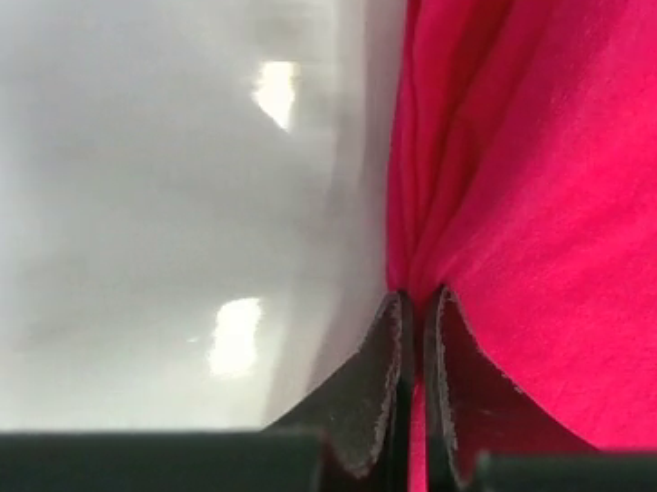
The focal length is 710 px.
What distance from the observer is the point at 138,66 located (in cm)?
12.0

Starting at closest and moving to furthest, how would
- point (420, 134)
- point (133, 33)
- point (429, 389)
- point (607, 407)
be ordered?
1. point (429, 389)
2. point (133, 33)
3. point (420, 134)
4. point (607, 407)

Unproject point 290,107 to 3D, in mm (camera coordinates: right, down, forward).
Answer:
(-7, -25, 132)

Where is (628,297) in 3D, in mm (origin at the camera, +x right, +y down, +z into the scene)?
(82, 14, 185)

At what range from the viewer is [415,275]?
5.79 inches

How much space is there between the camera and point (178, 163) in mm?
130

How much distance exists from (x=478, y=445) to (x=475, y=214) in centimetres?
7.8

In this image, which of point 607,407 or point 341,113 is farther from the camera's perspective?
point 607,407

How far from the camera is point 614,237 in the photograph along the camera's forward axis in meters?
0.17

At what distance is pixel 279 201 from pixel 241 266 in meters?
0.01

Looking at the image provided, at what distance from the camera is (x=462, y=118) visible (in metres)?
0.14

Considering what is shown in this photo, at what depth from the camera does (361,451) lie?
0.07 metres

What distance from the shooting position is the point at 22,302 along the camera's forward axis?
0.434ft

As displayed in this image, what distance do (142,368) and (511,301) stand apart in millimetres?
84

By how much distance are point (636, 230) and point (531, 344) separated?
0.04 m

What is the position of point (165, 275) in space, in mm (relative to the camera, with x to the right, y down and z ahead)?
(-30, 5, 139)

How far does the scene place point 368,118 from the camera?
0.452 ft

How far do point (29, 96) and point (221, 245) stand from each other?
4.2 centimetres

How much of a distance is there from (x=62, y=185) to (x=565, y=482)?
0.361 ft

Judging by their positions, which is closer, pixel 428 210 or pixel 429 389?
pixel 429 389

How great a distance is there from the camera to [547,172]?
0.15 meters

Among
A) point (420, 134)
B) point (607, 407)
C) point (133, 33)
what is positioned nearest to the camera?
point (133, 33)

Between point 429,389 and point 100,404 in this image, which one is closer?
point 429,389
